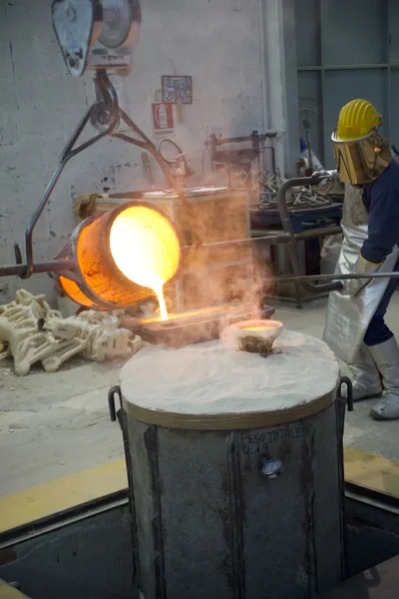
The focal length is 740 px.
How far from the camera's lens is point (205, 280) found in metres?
5.95

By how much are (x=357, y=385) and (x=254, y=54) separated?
14.4 ft

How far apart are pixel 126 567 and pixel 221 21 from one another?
5824 mm

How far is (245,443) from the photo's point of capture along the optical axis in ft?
5.74

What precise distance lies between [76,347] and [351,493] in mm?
2948

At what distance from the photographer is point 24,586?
219 cm

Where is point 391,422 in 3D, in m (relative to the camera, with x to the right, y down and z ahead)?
(0.96, 0.61, 3.67)

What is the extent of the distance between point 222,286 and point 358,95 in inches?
159

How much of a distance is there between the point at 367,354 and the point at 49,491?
208 centimetres

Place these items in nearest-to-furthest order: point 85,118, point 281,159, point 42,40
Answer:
point 85,118, point 42,40, point 281,159

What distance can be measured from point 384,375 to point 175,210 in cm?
210

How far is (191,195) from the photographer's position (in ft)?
17.8

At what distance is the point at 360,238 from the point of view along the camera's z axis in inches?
150

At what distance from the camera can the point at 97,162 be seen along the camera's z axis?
641 centimetres

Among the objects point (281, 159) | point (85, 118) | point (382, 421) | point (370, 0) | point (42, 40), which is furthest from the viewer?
point (370, 0)

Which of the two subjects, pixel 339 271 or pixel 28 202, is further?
pixel 28 202

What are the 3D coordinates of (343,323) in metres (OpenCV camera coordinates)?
(0.74, 0.13, 3.78)

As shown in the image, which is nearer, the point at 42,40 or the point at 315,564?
the point at 315,564

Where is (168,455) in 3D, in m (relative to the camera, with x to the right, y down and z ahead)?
(-0.08, 0.38, 1.80)

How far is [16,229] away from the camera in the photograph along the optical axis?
6008 millimetres

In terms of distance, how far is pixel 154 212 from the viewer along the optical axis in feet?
6.86

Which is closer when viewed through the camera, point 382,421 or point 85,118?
point 85,118

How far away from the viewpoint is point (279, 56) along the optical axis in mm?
7270
